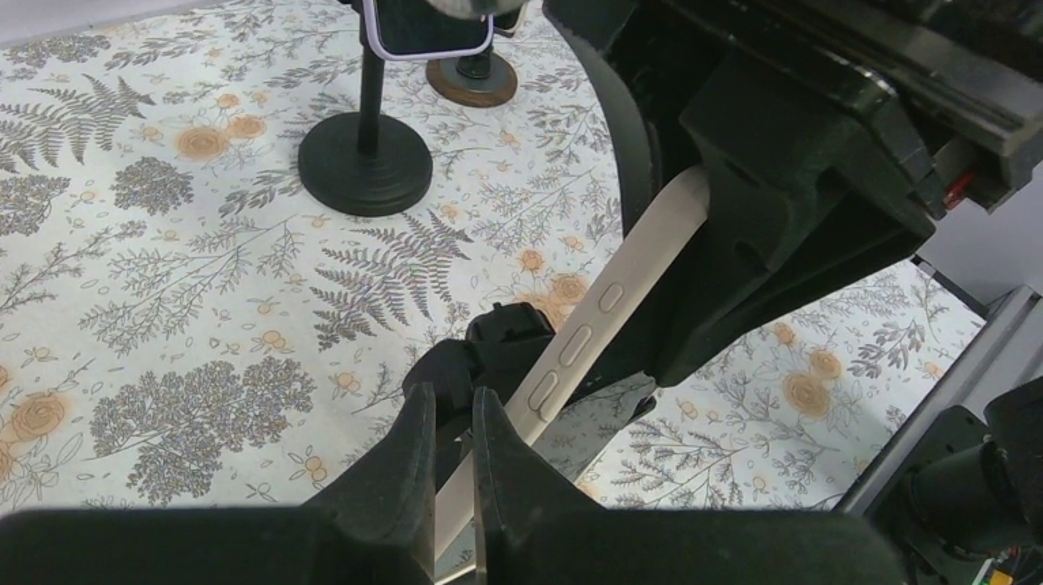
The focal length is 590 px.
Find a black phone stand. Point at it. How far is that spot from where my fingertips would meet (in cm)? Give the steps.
Where the fingertips would meet: at (459, 399), depth ~ 14.9 cm
Black phone stand: at (362, 155), depth ~ 48.1 cm
Forward = object depth - fingertip depth = 48.1 - 14.9 = 33.2 cm
Right of the fingertips ~ -8.5 cm
Down from the fingertips ~ -15.9 cm
Straight-line distance = sqrt(forward**2 + right**2 + down**2) = sqrt(33.2**2 + (-8.5)**2 + (-15.9)**2) = 37.8 cm
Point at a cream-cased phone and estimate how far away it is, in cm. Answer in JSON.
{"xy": [671, 218], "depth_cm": 12.4}
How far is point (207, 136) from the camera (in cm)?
48.9
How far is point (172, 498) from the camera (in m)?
0.335
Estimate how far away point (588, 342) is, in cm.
13.6
